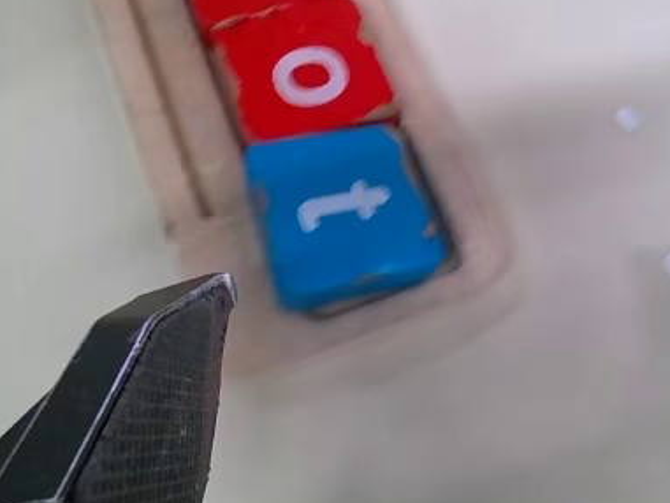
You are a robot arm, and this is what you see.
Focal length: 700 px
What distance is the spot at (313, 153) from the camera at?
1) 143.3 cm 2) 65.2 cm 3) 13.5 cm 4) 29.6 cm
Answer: 3
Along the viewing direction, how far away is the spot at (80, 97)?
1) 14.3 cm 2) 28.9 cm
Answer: 1
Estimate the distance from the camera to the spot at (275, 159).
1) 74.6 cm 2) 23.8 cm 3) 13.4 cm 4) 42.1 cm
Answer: 3
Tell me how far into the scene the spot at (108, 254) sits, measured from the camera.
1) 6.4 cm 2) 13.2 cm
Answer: 2
